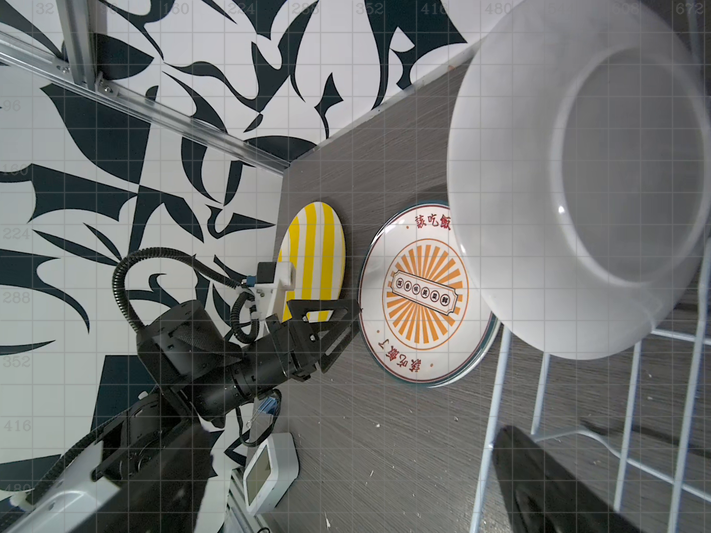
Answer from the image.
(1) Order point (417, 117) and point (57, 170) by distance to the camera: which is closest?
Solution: Point (417, 117)
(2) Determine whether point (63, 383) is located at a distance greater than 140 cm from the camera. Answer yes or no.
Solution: No
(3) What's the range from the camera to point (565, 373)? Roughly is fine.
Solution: About 25 cm
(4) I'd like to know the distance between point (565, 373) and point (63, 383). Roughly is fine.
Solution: About 79 cm
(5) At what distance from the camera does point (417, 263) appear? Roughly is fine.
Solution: About 38 cm
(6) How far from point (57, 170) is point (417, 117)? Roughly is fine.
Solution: About 66 cm
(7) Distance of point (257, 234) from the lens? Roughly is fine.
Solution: About 80 cm
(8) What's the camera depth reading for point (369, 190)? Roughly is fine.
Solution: About 50 cm
